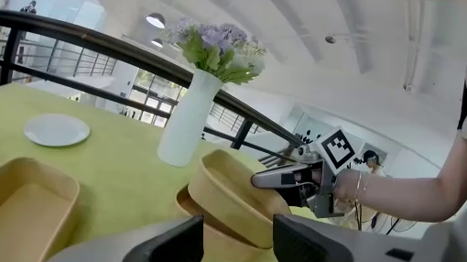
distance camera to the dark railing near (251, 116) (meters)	0.865
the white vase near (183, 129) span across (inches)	3.1
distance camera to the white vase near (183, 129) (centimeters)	30.8
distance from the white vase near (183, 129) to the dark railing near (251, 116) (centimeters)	61.4
